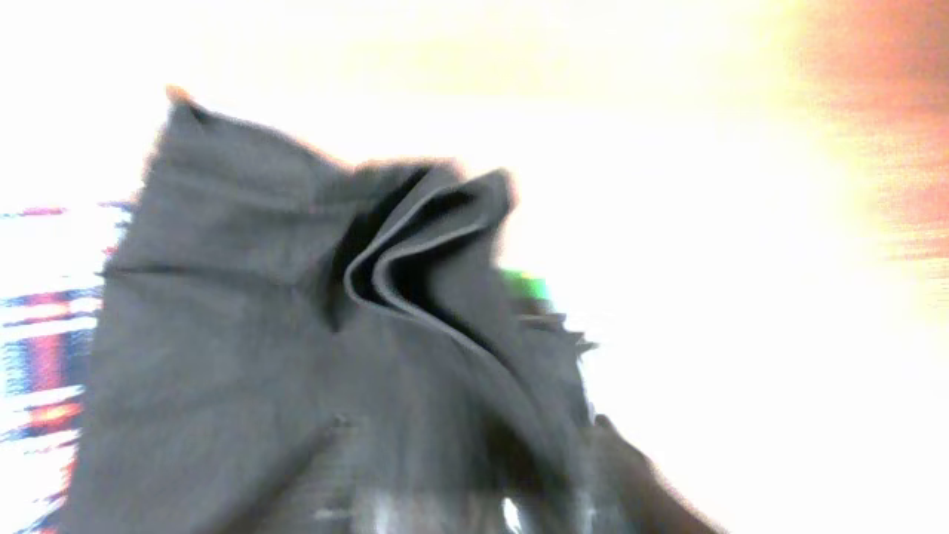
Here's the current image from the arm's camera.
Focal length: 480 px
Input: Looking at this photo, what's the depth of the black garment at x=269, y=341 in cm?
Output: 25.3
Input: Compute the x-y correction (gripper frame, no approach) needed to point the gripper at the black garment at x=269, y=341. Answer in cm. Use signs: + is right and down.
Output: -10.9, 7.4
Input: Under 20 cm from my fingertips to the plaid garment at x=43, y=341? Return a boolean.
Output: False
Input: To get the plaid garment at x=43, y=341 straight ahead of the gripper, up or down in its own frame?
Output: down
